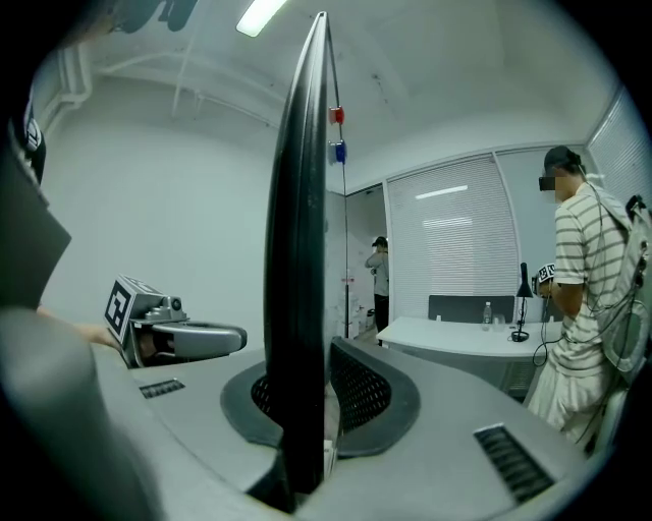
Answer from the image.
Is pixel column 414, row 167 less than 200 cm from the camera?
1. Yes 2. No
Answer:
1
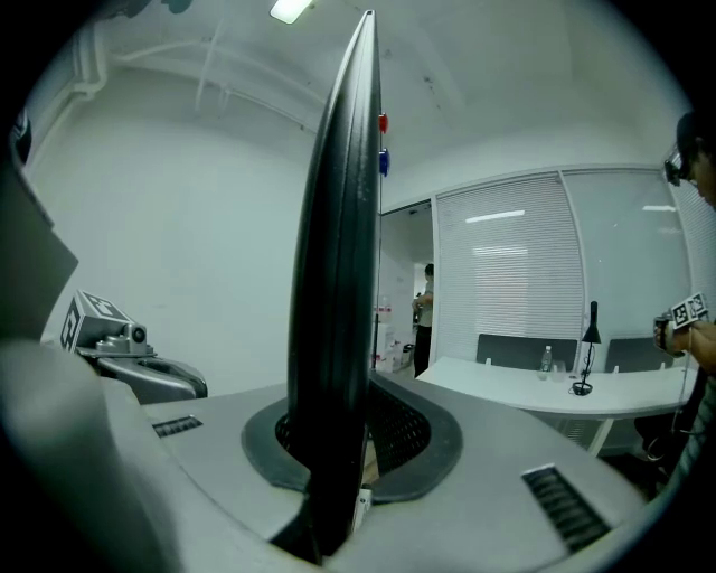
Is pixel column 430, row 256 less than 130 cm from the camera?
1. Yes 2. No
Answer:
2
